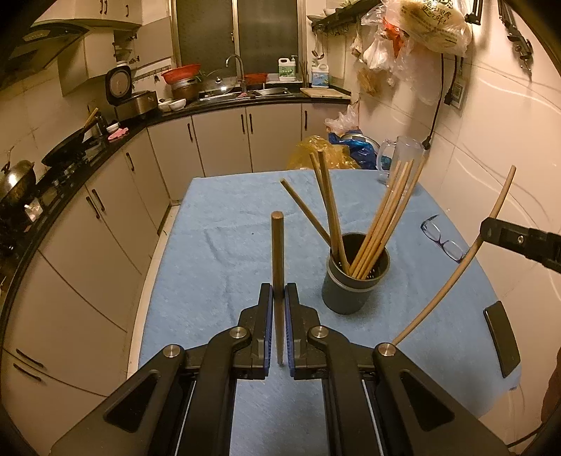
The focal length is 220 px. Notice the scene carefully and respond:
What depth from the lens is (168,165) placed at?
1.418 m

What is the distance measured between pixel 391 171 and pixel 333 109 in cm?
98.0

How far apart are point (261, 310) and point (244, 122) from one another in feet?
4.700

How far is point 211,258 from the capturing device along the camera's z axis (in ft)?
1.260

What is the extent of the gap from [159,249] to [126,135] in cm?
81.3

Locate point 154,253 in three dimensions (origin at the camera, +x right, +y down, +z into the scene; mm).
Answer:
(-873, 137, 1330)

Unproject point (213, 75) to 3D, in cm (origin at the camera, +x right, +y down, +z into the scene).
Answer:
(-57.5, -138.1, 144.5)

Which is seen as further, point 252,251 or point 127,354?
point 127,354

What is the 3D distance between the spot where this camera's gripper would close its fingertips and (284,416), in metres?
0.205

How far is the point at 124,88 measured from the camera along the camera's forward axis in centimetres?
101.4

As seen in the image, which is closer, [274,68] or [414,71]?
[414,71]

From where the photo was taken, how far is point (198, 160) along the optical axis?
143.8cm

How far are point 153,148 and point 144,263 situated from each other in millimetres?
822

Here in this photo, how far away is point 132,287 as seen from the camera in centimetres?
100.9

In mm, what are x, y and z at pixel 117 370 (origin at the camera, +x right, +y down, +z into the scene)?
(-796, 674, 673)

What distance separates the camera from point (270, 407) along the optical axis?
0.208m

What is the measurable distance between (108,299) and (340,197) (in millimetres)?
1091

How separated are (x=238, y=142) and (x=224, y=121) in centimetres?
18.2

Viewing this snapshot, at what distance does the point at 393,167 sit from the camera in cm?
50.7

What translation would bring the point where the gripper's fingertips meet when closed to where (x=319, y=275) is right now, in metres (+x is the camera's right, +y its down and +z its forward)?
(0.070, 0.035, 0.226)

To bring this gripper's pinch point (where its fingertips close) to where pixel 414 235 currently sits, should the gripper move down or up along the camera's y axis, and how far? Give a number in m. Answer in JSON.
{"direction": "up", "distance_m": 0.031}

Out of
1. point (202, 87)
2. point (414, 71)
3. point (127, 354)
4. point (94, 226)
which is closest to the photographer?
point (414, 71)

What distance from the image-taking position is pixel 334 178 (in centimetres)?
57.3

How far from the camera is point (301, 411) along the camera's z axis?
0.202m

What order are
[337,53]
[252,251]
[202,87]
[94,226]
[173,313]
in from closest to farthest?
[173,313]
[252,251]
[94,226]
[337,53]
[202,87]

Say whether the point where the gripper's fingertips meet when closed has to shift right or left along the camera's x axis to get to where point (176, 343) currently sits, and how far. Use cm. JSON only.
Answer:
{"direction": "left", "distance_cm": 15.4}

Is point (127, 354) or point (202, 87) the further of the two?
point (202, 87)
